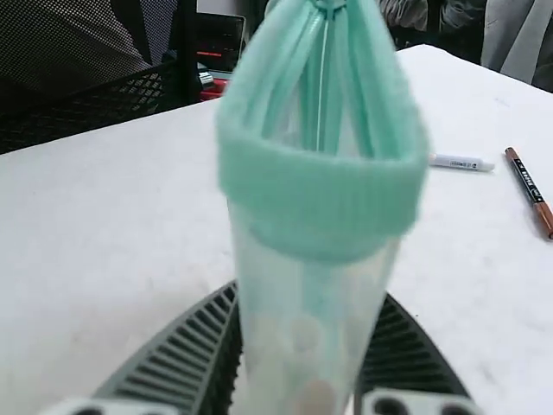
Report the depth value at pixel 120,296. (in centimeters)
Approximately 28.3 cm
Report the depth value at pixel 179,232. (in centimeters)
Approximately 32.8 cm
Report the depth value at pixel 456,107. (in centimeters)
Approximately 46.1 cm
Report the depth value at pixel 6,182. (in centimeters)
Approximately 38.9 cm
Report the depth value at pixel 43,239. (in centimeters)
Approximately 32.8 cm
